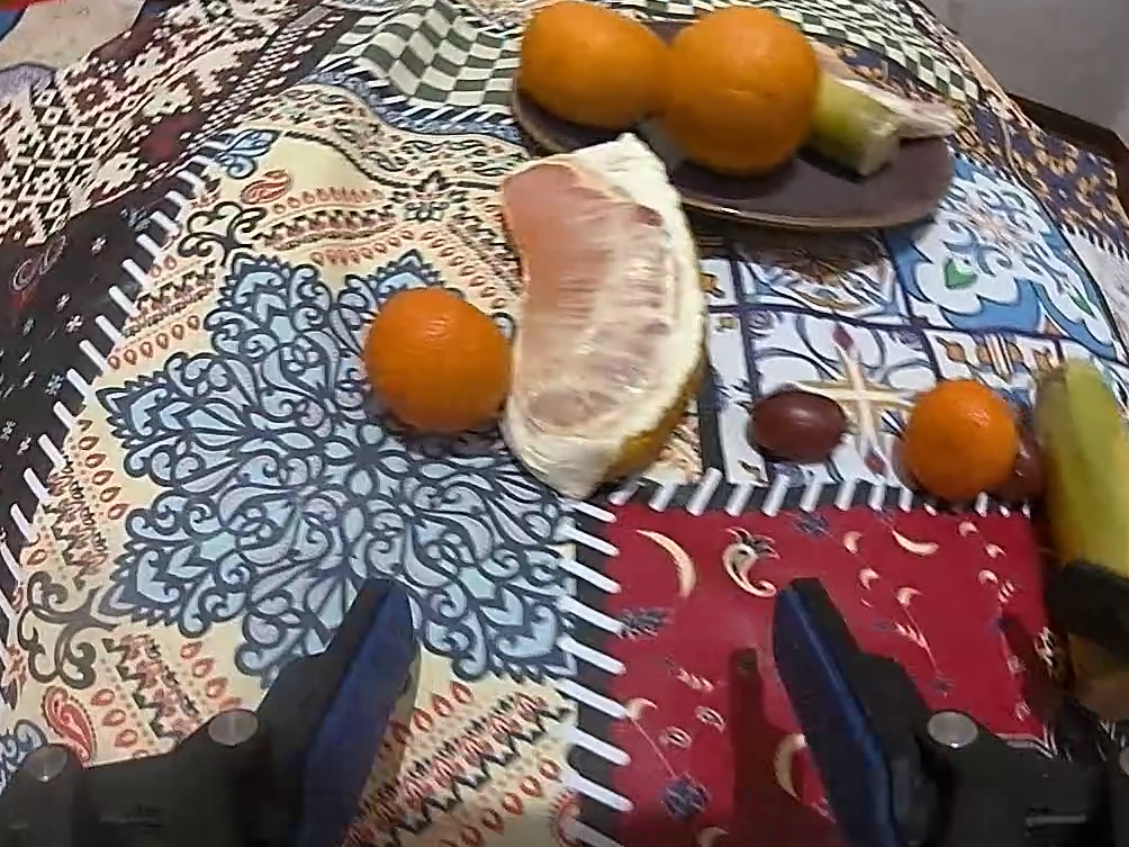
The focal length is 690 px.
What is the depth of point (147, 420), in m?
0.15
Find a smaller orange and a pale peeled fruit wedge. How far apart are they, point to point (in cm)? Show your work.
Smaller orange: at (434, 357), depth ≈ 15.3 cm
Pale peeled fruit wedge: at (608, 352), depth ≈ 17.4 cm
Difference across the image ≈ 4.0 cm
Depth difference = 17.4 - 15.3 = 2.1 cm
Total distance = sqrt(difference across the image^2 + depth difference^2) = sqrt(4.0^2 + 2.1^2) = 4.5 cm
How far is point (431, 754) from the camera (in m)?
0.12
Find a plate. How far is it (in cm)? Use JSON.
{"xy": [815, 195], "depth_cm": 25.3}
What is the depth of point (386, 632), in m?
0.10
